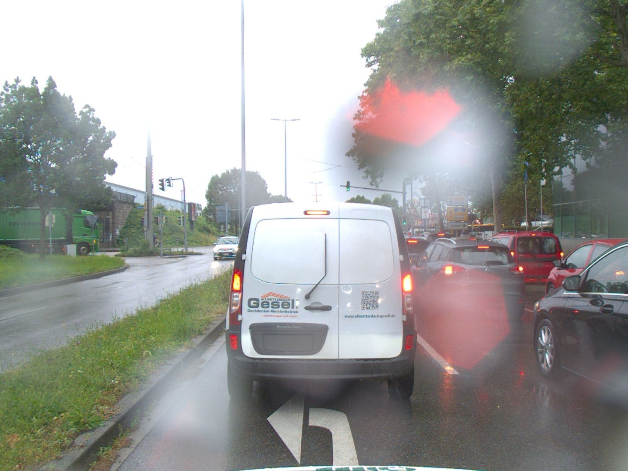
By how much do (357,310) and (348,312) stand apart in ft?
0.26

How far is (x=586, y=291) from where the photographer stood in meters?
6.08

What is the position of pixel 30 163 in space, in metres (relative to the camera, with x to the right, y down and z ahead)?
(-15.22, -3.72, 34.55)

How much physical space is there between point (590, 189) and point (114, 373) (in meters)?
42.2

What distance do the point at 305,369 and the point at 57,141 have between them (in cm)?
2887

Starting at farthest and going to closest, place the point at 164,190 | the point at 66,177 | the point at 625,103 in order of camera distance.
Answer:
the point at 164,190, the point at 66,177, the point at 625,103

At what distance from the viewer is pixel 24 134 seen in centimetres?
3043

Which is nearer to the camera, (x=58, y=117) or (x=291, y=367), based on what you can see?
(x=291, y=367)

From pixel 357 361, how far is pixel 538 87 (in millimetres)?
18341

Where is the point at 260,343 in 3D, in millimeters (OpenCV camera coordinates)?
(-460, 881, 5458)

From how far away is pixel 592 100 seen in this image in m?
18.0

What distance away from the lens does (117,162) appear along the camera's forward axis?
3185 cm

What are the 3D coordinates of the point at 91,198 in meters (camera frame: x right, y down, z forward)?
(-11.14, -1.77, 32.04)

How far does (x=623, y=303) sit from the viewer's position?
5.39m

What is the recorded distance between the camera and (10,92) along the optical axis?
31.7 m

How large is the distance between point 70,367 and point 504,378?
25.0ft

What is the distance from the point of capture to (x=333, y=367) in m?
5.36

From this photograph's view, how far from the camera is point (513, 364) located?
1107 centimetres

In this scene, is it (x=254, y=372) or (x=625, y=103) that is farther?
(x=625, y=103)

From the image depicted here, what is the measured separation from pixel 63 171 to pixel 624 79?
29.1m

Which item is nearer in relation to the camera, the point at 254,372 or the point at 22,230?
the point at 254,372

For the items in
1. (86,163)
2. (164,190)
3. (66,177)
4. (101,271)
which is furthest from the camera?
(164,190)

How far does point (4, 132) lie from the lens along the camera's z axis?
30.9 m
